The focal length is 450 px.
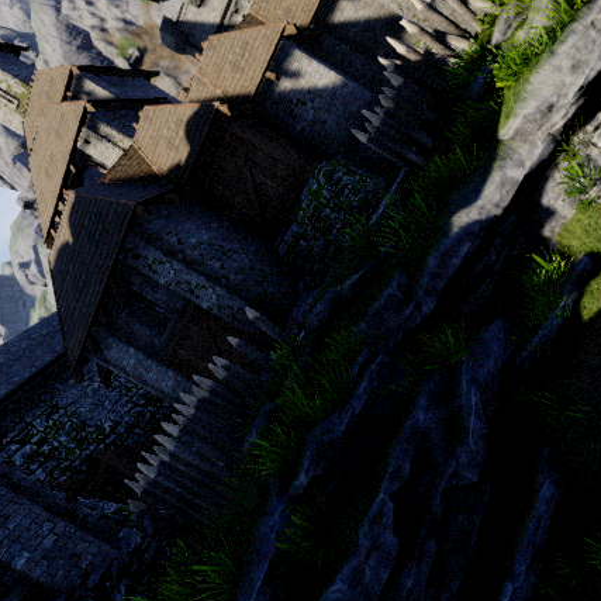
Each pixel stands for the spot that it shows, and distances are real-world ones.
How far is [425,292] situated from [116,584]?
783 cm

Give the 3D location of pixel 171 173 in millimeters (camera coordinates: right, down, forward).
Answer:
(-4535, -4563, 16149)

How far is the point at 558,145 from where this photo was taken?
8.15m

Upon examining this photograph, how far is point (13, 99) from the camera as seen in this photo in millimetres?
26101

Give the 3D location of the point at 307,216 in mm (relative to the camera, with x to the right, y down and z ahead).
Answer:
(290, -2872, 14930)

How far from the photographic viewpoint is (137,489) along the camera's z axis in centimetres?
1040

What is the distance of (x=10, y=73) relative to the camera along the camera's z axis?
25734 mm

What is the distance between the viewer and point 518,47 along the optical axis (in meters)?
8.41

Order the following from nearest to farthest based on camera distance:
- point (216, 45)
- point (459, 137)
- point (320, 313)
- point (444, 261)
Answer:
point (444, 261), point (459, 137), point (320, 313), point (216, 45)

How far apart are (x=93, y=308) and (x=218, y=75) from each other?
10.3m

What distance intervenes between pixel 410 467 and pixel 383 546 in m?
1.10

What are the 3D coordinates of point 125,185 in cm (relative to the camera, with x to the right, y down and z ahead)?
(-611, -415, 1625)

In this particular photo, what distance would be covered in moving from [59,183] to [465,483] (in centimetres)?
2035

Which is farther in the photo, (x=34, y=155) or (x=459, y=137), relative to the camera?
(x=34, y=155)

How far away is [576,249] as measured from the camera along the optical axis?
8.46 meters

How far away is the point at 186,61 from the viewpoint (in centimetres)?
7003

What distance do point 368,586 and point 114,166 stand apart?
1635cm

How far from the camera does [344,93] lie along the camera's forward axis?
53.4ft

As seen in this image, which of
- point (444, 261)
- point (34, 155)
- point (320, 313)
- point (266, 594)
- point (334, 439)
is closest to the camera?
point (266, 594)

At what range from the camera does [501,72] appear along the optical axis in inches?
327

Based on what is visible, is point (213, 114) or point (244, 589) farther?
point (213, 114)

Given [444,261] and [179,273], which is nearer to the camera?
[444,261]

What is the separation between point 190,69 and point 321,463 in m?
75.4
